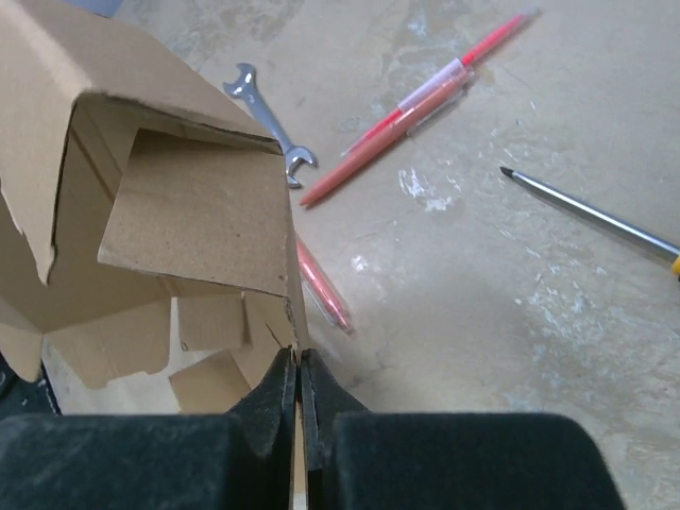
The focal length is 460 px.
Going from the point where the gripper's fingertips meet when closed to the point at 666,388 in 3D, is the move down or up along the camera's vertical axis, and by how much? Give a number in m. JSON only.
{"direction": "down", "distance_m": 0.030}

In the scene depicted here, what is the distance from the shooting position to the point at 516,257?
0.260 m

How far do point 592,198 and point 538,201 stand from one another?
2.6 cm

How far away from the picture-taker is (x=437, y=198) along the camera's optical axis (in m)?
0.296

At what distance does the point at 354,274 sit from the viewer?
30.9 centimetres

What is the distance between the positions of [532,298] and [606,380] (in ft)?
0.166

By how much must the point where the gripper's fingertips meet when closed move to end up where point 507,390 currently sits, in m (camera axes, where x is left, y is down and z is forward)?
(-0.098, 0.041, 0.093)

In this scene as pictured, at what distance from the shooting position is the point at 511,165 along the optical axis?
11.00 inches

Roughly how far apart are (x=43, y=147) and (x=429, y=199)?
0.233 meters

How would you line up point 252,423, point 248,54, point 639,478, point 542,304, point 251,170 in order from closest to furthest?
point 252,423 < point 251,170 < point 639,478 < point 542,304 < point 248,54

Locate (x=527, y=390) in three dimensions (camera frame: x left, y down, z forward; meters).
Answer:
(-0.093, 0.068, 0.236)

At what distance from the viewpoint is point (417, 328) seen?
10.85 inches

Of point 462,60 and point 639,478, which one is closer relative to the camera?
point 639,478

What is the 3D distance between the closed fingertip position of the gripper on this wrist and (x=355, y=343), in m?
0.149

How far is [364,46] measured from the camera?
0.373 metres

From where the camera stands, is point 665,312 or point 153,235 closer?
point 153,235

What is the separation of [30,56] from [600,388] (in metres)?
0.253

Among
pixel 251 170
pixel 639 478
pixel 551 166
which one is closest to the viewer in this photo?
pixel 251 170

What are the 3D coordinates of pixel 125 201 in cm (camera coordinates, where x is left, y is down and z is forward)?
(5.4, -1.3, 11.2)

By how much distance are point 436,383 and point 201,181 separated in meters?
0.188

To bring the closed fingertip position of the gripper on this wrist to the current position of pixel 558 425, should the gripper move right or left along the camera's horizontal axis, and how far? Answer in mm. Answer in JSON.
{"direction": "right", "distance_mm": 29}

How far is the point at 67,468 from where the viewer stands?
3.1cm

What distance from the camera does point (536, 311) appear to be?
0.808ft

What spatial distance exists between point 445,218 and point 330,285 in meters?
0.087

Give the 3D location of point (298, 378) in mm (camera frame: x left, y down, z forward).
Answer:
(10, 30, 112)

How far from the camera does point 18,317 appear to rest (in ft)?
0.906

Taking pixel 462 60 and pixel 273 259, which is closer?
pixel 273 259
